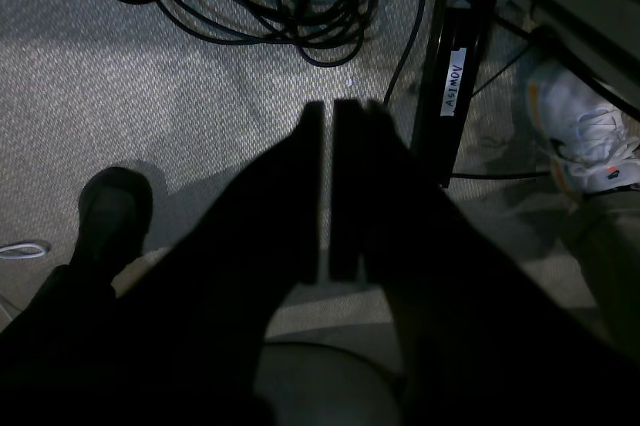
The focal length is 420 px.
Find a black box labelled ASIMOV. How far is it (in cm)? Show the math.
Position in the image: (458, 83)
Opposite edges: (424, 70), (474, 84)
Size in the image = sqrt((474 - 424)**2 + (84 - 70)**2) = 52 px
True size ~ 7.8 cm
Depth = focal length * true size / size in the image = 420 * 7.8 / 52 = 63.0 cm
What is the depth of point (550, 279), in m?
0.96
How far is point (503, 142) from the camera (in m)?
0.76
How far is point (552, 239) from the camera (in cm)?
89.3
